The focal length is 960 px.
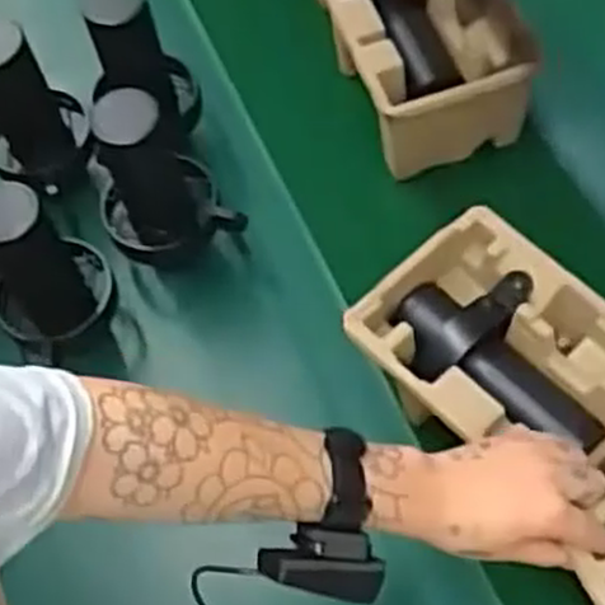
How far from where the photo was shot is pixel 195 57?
921 mm

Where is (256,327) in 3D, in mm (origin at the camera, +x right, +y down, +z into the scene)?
(-41, 23, 854)

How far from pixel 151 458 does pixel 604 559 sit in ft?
1.012

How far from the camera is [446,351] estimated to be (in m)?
0.701

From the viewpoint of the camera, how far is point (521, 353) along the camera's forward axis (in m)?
0.713

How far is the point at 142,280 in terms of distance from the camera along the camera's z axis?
838 mm

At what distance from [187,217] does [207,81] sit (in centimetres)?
14.7

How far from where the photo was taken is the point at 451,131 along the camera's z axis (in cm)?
83.7

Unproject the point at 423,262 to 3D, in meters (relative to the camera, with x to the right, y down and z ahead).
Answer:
(0.092, -0.029, 0.740)

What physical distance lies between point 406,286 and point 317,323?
0.444ft

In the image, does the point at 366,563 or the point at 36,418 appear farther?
the point at 366,563

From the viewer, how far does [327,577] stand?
0.527m

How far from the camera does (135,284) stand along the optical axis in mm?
841

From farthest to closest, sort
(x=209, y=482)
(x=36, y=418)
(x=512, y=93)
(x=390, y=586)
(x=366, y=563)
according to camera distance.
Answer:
(x=512, y=93) → (x=390, y=586) → (x=366, y=563) → (x=209, y=482) → (x=36, y=418)

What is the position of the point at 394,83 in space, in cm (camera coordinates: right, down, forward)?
(7.5, -17.8, 80.8)

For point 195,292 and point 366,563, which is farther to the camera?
point 195,292

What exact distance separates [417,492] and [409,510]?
1.4 cm

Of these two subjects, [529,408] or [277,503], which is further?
[529,408]

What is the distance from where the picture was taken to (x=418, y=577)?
0.676 meters

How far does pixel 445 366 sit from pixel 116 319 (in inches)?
11.38

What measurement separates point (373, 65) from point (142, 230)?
23.7 centimetres

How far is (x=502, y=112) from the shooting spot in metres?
0.841

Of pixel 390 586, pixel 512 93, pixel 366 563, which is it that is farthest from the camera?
pixel 512 93
